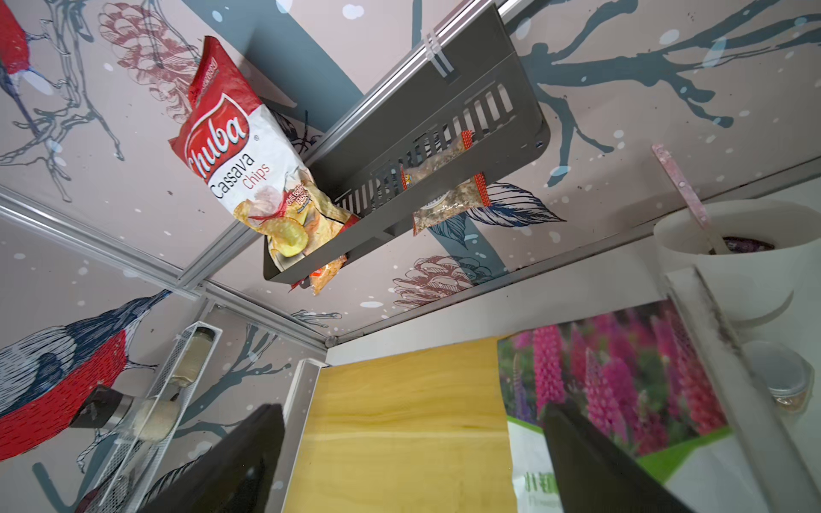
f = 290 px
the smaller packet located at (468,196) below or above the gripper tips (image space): above
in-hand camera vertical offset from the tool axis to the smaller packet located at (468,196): up: 0.9 centimeters
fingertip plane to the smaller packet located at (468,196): 21.1 centimeters
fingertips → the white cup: 38.3 centimeters
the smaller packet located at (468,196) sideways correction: right: 5.3 centimeters
